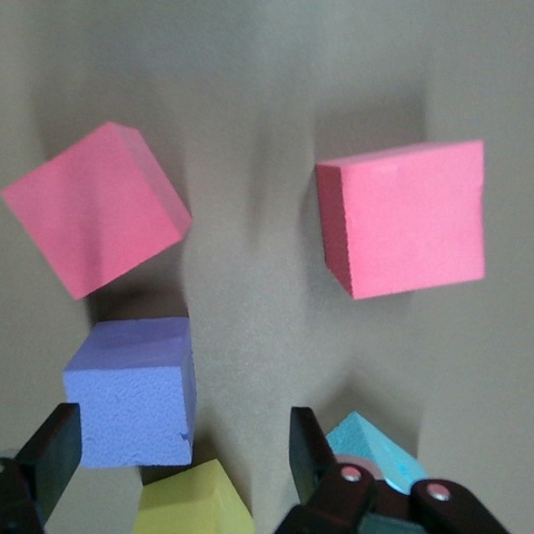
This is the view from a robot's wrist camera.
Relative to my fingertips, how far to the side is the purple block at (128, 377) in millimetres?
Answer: left: 31
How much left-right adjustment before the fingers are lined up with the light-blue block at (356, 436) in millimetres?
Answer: right: 98
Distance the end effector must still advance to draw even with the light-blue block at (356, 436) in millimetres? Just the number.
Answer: 95
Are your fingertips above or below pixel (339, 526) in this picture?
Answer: Above
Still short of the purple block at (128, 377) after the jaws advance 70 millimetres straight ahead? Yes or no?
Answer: No
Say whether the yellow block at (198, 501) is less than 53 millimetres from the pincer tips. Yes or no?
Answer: No
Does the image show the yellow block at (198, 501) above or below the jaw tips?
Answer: Below
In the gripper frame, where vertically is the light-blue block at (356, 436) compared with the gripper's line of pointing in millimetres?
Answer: down: 47
